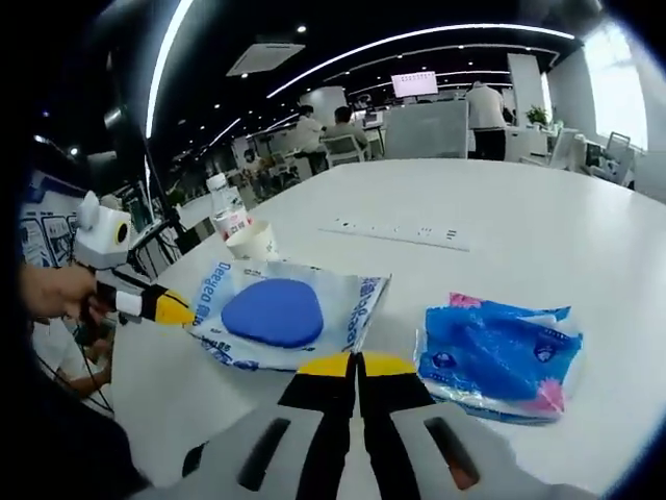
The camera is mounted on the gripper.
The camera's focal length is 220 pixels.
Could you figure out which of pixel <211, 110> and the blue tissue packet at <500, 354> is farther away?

Pixel <211, 110>

